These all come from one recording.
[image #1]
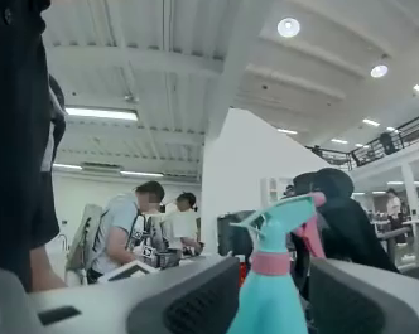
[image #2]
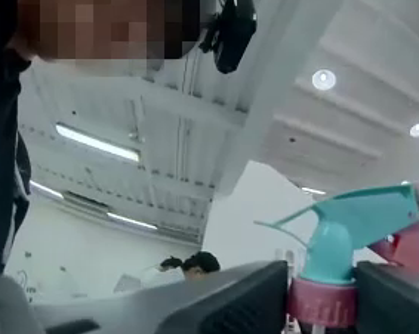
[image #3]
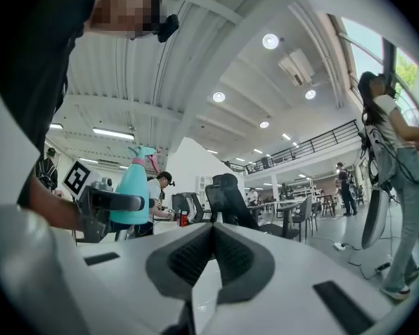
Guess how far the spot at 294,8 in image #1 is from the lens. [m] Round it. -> 3.4 m.
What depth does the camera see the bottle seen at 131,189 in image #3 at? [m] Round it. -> 0.2 m.
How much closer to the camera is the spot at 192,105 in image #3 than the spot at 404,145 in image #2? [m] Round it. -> 3.0 m.
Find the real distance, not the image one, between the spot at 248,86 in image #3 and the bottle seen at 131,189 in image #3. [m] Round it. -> 5.7 m.
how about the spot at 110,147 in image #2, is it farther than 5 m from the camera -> No.
